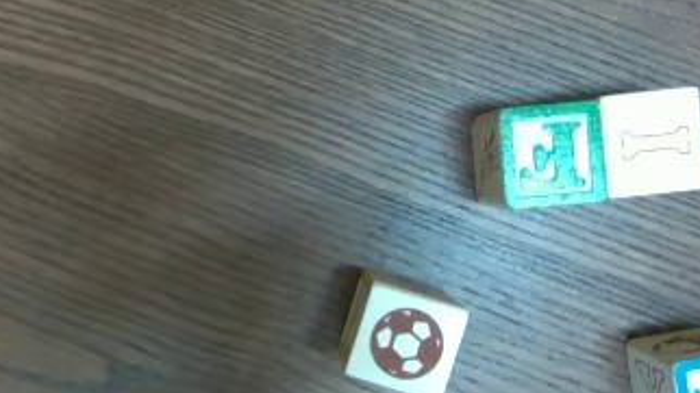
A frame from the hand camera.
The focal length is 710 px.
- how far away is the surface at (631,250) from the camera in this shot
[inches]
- 9.9 inches, roughly.
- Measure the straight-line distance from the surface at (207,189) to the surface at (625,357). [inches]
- Straight line: 6.1 inches.
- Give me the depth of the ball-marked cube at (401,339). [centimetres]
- Close to 21.4 centimetres.
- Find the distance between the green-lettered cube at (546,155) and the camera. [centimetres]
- Estimated at 21.7 centimetres.
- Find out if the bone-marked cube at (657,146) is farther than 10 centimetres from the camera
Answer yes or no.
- yes
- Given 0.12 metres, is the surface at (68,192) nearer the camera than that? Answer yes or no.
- no
